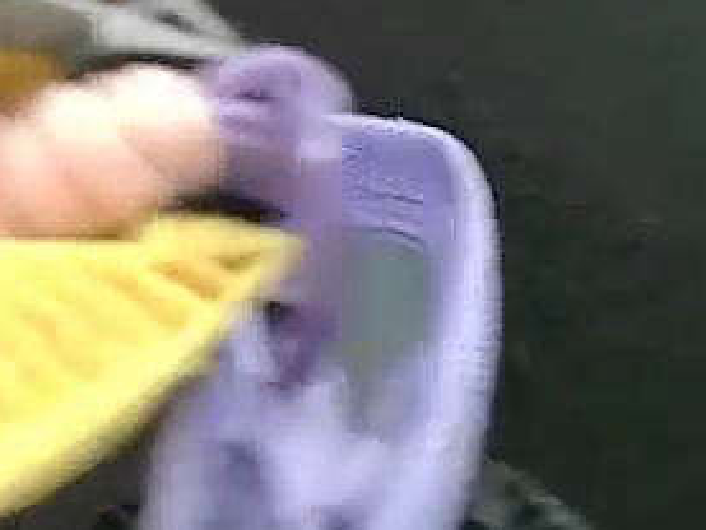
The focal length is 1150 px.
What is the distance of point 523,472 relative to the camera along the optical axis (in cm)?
34.8

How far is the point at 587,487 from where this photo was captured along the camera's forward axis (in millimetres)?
347

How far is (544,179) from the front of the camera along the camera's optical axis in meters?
0.419

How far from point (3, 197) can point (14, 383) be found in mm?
27

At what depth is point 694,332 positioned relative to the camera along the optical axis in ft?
1.273

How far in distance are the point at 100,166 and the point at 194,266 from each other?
13 mm

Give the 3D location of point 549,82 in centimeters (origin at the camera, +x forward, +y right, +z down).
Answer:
(45.0, 7.4, -6.9)

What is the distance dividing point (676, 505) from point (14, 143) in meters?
0.284

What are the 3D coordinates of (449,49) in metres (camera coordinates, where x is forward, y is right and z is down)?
(0.452, 0.037, -0.082)

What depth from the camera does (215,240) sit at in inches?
4.53

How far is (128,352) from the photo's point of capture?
3.87 inches

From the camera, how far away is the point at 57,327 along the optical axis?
0.094 m

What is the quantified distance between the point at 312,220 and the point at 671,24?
389 mm

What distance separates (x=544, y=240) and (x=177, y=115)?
30.0 cm

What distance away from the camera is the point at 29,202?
0.109m

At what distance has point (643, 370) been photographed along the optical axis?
14.80 inches

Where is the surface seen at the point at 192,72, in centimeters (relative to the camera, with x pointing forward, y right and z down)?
(12.0, -1.7, -2.0)

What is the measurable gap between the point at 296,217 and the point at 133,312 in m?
0.027
